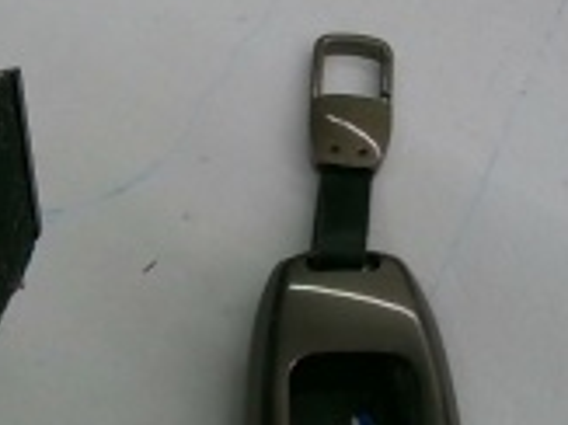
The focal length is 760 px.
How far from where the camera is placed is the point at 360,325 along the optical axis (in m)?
0.15

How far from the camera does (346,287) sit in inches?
6.23

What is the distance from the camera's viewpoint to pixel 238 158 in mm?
188

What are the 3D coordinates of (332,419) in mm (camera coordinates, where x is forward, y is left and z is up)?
(152, -9, -40)

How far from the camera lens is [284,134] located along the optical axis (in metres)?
0.19

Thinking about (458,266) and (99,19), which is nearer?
(458,266)

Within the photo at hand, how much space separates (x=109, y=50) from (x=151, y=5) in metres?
0.02

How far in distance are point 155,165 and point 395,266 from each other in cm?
6.4

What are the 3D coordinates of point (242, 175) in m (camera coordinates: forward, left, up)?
(0.186, 0.010, 0.009)

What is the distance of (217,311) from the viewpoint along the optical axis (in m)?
0.17

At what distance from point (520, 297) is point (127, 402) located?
9.1cm

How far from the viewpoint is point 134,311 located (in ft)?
0.56

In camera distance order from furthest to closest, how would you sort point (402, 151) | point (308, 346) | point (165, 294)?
point (402, 151)
point (165, 294)
point (308, 346)

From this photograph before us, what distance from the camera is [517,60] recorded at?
0.680 ft

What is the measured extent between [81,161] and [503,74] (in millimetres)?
114

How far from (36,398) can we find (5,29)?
3.95 inches

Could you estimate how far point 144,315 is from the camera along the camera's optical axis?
6.66 inches

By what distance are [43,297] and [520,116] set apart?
12.8 cm

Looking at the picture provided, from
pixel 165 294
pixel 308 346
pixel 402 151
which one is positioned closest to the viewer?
pixel 308 346

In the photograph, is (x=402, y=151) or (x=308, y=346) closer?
(x=308, y=346)

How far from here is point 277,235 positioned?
180 millimetres

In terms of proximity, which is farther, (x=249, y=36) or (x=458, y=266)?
(x=249, y=36)

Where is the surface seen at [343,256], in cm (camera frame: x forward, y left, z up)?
(16.3, -1.2, -0.9)
